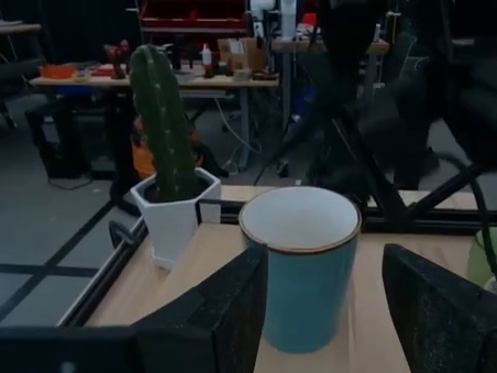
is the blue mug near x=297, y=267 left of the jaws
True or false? true
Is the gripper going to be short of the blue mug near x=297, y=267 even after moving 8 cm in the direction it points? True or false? true
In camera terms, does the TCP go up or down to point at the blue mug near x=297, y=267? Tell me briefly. The gripper should go down.
